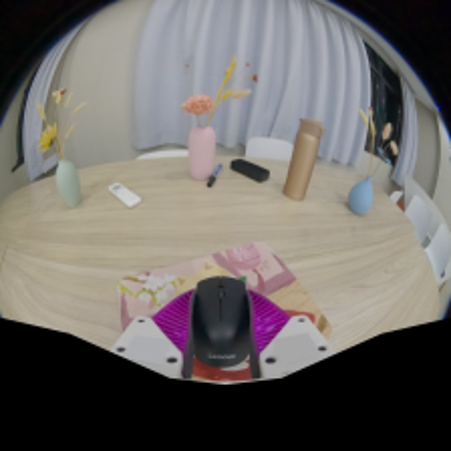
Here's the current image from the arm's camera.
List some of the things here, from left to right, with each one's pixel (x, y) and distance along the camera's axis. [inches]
- white remote control: [117, 190], 15.4 in
- pink flower: [198, 103], 12.2 in
- pink vase: [202, 139], 15.4 in
- black case: [254, 172], 19.3 in
- pink floral mouse pad: [258, 264], 10.5 in
- white chair: [270, 147], 38.3 in
- brown bottle: [307, 143], 13.3 in
- blue vase: [361, 196], 15.0 in

